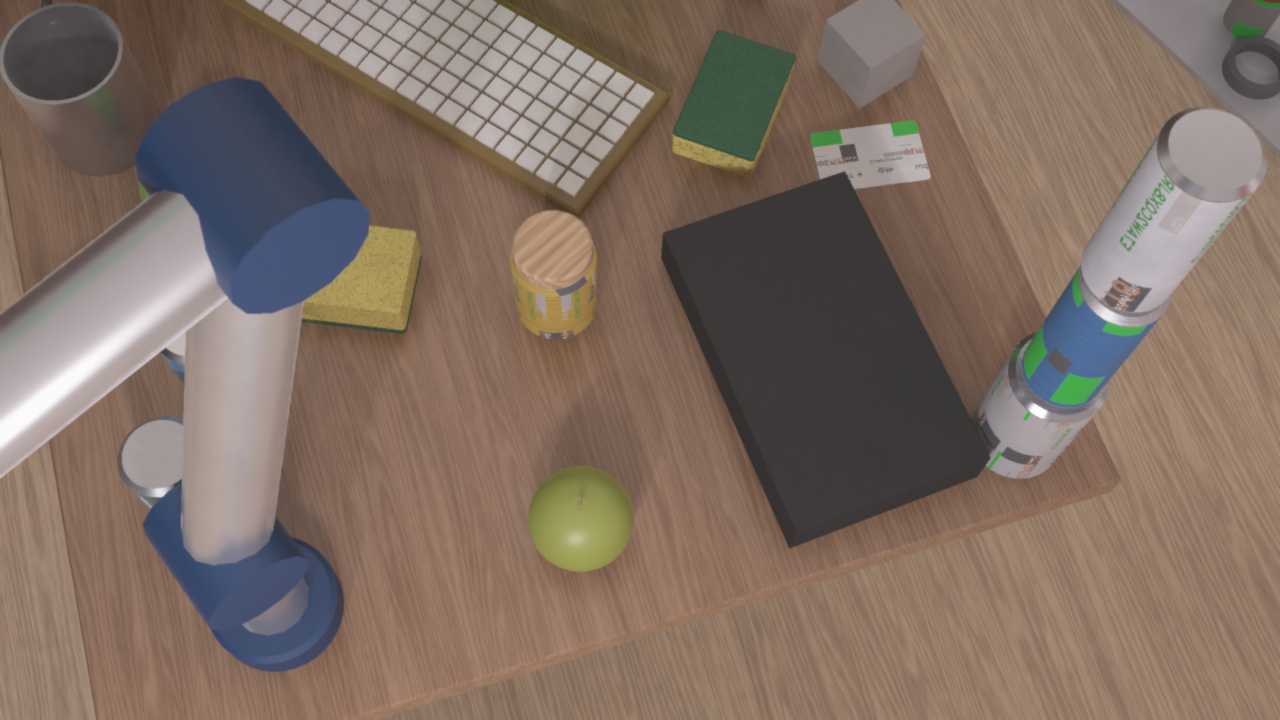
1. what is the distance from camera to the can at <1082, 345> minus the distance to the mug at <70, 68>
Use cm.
-27.8 cm
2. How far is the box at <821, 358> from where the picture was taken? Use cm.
103.8 cm
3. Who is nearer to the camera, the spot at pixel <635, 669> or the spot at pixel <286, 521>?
the spot at pixel <286, 521>
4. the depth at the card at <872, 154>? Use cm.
115.2 cm
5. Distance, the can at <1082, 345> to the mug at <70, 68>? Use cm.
78.2 cm
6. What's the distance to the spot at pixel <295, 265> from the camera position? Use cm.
59.4 cm
